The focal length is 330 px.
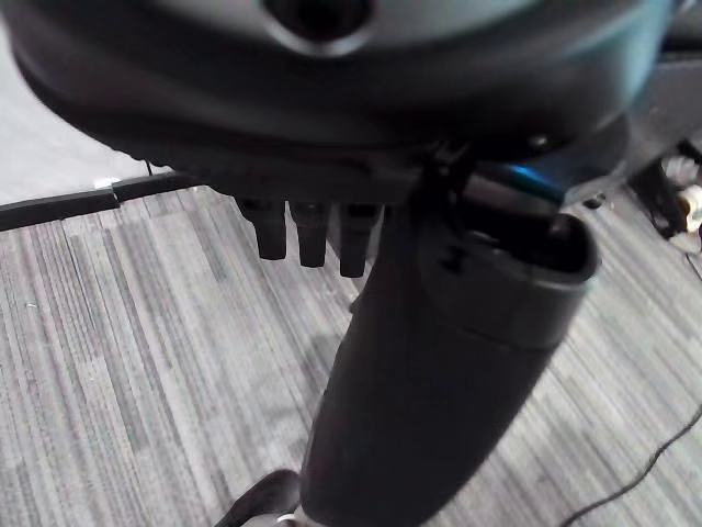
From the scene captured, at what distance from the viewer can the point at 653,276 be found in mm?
1241

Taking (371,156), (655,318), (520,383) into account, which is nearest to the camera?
(371,156)

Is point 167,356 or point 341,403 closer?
point 341,403

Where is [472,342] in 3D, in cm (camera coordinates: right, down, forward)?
(2.8, 1.6, 7.7)

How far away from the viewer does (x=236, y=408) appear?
58.7 cm

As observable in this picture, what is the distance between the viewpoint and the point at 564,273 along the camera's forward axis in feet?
0.225

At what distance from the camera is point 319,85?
0.154 ft

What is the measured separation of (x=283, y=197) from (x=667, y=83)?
6.08 inches

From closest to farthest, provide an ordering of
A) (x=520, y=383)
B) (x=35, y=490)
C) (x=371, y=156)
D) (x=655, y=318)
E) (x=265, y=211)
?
1. (x=371, y=156)
2. (x=520, y=383)
3. (x=265, y=211)
4. (x=35, y=490)
5. (x=655, y=318)

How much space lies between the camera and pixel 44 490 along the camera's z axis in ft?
1.516

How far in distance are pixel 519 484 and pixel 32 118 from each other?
107.4 centimetres

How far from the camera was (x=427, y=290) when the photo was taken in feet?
0.250

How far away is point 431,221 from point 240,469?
613 mm

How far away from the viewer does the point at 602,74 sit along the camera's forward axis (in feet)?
0.152

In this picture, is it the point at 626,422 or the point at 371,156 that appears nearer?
the point at 371,156

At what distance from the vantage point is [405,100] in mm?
48

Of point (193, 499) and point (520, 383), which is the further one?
point (193, 499)

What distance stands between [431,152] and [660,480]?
111.0 centimetres

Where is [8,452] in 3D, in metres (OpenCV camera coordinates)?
(-0.505, 0.261, 0.471)

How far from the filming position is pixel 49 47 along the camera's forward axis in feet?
0.150

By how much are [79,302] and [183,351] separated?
0.208 m

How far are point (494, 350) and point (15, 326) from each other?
0.774 metres

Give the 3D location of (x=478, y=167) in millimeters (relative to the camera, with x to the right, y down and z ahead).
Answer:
(23, -19, 60)
